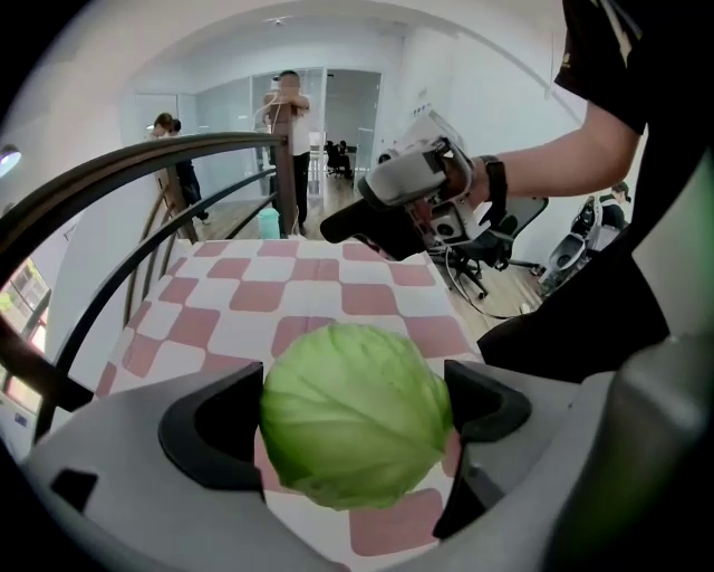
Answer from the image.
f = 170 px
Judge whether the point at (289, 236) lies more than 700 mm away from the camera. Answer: Yes
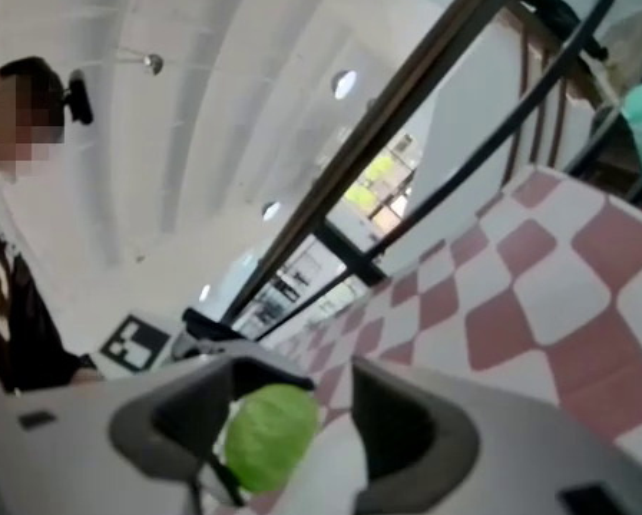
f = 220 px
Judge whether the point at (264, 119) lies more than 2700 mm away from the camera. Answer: Yes
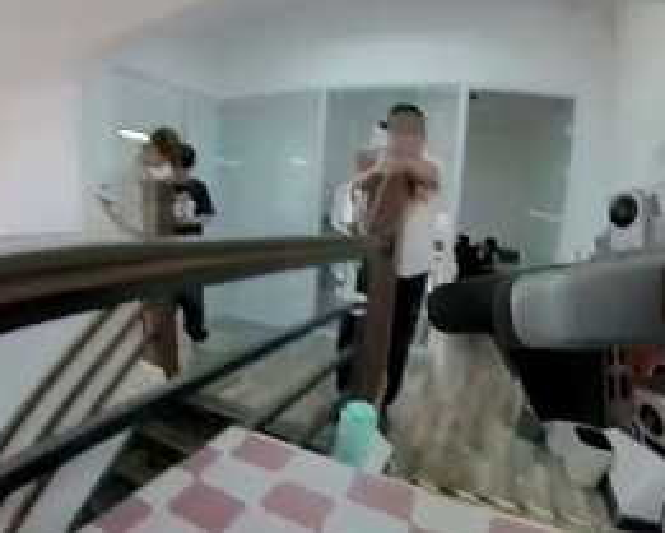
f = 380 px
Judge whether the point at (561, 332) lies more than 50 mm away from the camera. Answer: Yes
